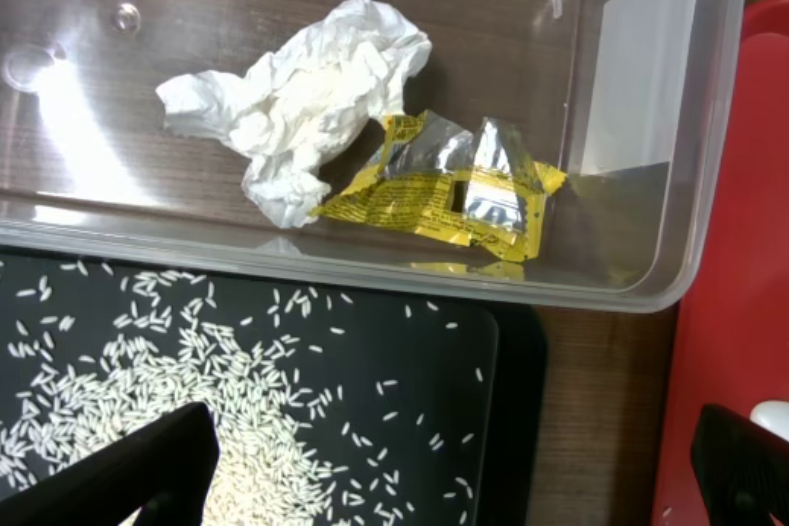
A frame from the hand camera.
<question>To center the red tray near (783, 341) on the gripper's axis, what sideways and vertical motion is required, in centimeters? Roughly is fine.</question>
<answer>18cm to the right, 9cm down</answer>
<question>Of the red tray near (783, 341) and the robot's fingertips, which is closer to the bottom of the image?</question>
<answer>The robot's fingertips</answer>
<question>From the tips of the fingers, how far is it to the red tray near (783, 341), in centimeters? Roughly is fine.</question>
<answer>26cm</answer>
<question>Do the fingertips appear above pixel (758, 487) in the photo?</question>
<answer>Yes</answer>
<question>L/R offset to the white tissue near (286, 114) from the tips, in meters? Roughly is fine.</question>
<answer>0.07m to the left</answer>
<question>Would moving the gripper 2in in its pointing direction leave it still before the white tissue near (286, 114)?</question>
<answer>Yes</answer>
